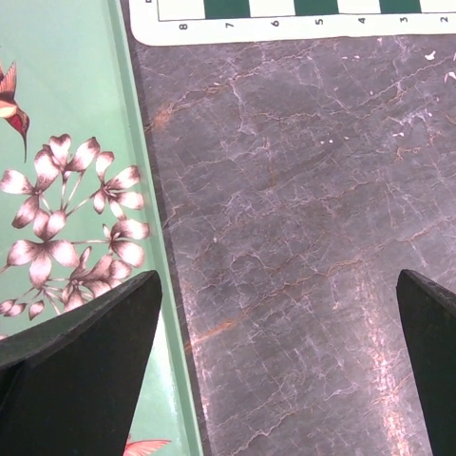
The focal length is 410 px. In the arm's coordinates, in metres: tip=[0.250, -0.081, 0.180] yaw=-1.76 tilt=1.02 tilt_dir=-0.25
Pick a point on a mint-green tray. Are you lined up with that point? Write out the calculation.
Mint-green tray: at (54, 35)
Going straight down, the gripper lands at: (259, 284)
Gap right in the picture ≈ -0.158 m
Gap up in the picture ≈ 0.190 m
Picture right, in the arm's axes = (cos(yaw), sin(yaw)) = (cos(-1.76), sin(-1.76)) = (-0.188, -0.982)
Picture up, in the arm's axes = (-sin(yaw), cos(yaw)) = (0.982, -0.188)
Move = gap right × picture right + gap up × picture up = -0.158 × (-0.188, -0.982) + 0.190 × (0.982, -0.188) = (0.216, 0.119) m
Target = tip + move = (0.250, -0.081) + (0.216, 0.119) = (0.466, 0.038) m
Length of the move = √(0.216² + 0.119²) = 0.247 m
Lined up (within 0.02 m)? 0.247 ≥ 0.02, so no
